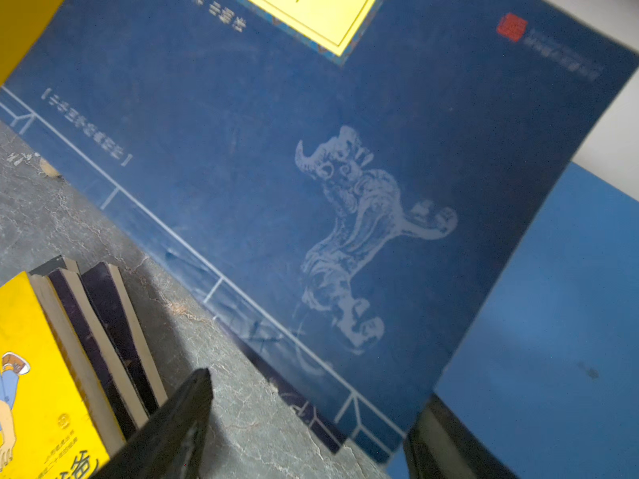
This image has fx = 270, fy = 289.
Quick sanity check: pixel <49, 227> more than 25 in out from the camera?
No
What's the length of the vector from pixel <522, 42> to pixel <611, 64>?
Approximately 1.0 in
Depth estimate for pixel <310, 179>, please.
Approximately 3.4 in
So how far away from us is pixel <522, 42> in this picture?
Approximately 3.4 in
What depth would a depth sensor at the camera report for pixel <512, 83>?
Approximately 3.4 in
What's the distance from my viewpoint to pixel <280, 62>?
Approximately 3.6 in
